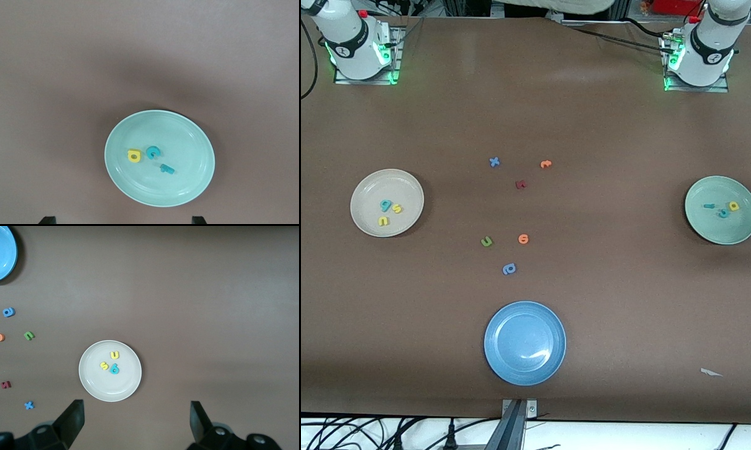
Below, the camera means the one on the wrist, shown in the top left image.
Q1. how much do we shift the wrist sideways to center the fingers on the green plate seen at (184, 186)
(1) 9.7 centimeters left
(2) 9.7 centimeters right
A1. 2

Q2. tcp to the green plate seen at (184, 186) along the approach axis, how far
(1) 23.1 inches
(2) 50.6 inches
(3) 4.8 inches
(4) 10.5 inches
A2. 4

